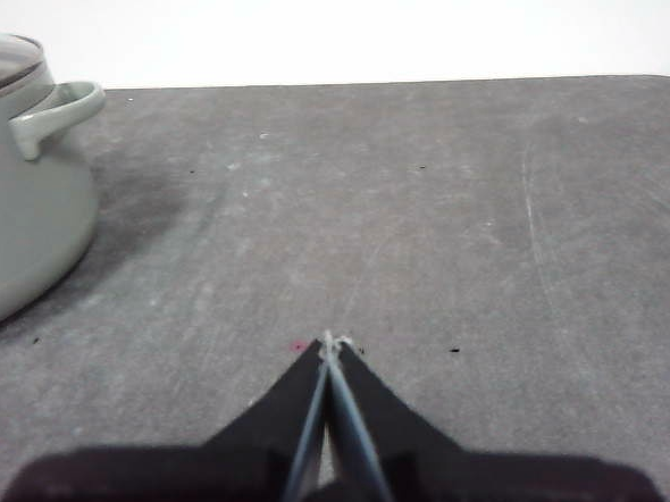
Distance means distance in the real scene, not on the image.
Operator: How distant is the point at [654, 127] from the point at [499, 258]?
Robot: ~32.1 cm
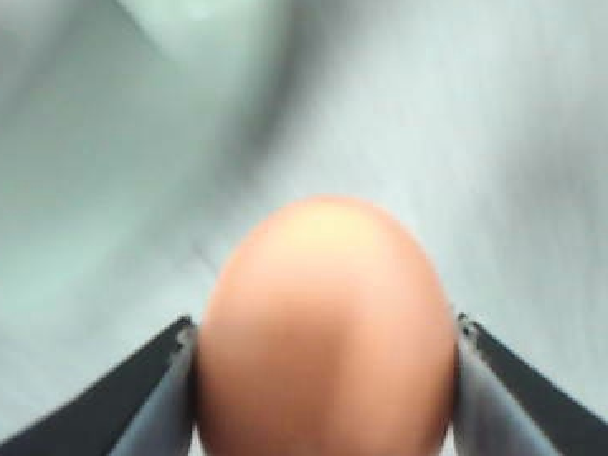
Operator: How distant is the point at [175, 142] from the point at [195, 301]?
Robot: ~7.1 cm
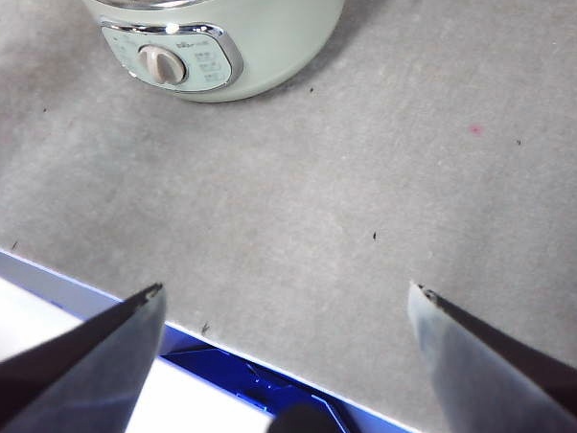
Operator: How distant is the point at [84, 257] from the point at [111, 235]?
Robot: ~3.1 cm
